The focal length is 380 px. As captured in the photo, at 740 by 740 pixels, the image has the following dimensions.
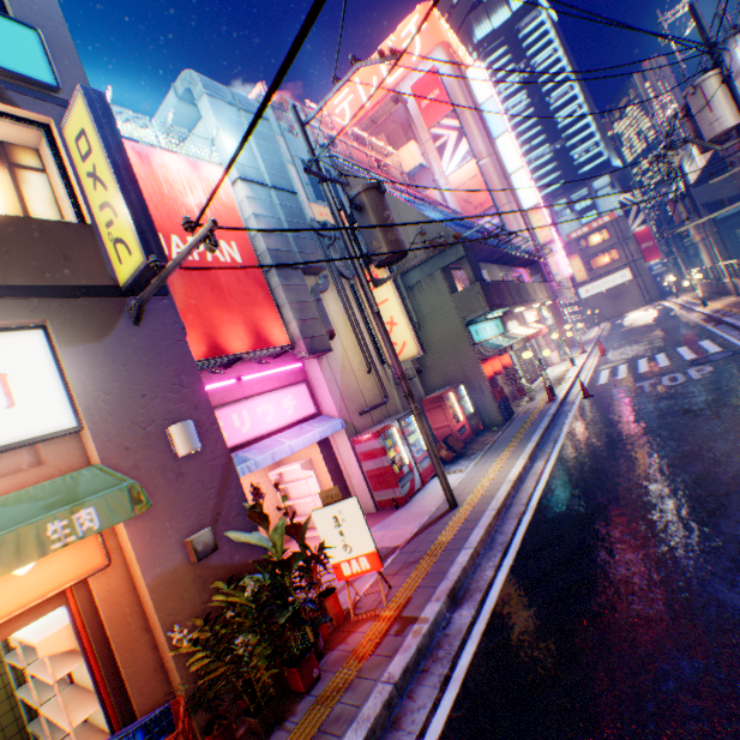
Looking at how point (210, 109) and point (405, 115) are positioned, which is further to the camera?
point (405, 115)

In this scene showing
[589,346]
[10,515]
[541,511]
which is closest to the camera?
[10,515]

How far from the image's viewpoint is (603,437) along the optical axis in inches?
388

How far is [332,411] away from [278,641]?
21.1ft

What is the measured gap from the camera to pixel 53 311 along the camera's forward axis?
15.3ft

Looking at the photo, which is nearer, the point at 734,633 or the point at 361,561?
the point at 734,633

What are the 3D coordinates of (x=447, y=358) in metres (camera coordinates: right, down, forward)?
(3.19, -0.49, 15.75)

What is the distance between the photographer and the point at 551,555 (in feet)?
19.2

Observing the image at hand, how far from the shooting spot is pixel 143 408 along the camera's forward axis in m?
5.06

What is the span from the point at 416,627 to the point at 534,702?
67.3 inches

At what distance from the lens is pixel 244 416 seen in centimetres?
878

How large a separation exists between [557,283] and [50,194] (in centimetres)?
3830

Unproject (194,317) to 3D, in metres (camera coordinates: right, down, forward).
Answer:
(-3.62, -1.09, 7.92)

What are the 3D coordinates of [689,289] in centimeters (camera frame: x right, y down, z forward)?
(3576, -901, 4325)

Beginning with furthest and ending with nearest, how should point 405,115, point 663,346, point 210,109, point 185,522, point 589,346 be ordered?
point 405,115 > point 589,346 > point 663,346 > point 210,109 > point 185,522

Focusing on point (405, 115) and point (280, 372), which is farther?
point (405, 115)

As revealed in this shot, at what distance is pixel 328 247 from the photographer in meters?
12.5

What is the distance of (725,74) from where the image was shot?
1055 centimetres

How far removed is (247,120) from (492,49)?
93092 millimetres

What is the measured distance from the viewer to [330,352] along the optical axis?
34.9ft

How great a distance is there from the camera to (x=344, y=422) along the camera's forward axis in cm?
1069

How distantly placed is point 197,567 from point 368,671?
2.49 metres

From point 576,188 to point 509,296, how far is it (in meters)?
73.7
